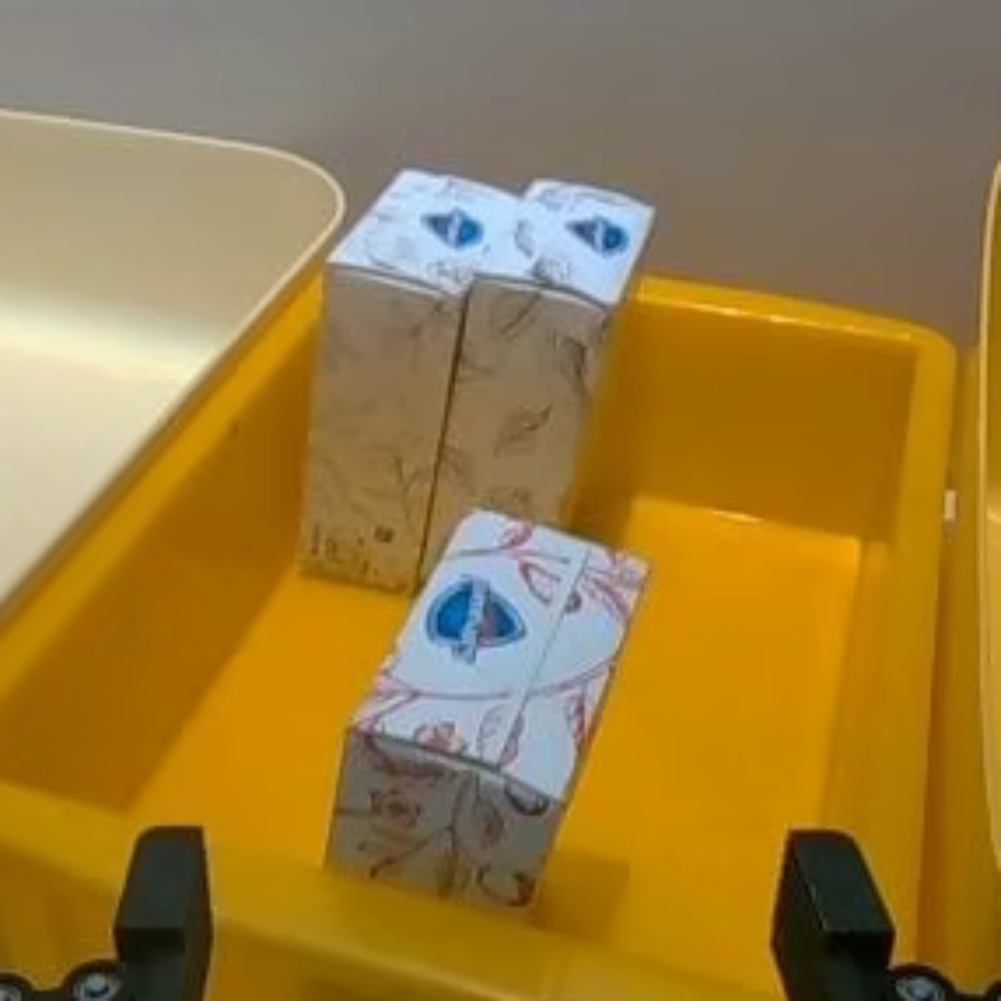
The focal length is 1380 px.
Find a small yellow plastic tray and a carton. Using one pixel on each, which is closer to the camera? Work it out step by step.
Small yellow plastic tray: at (176, 677), depth ≈ 34.1 cm
Carton: at (470, 729), depth ≈ 21.0 cm
Depths: 21.0 < 34.1
Answer: carton
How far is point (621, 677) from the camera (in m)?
0.371
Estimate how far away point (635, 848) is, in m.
0.328
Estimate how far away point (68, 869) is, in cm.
23.2
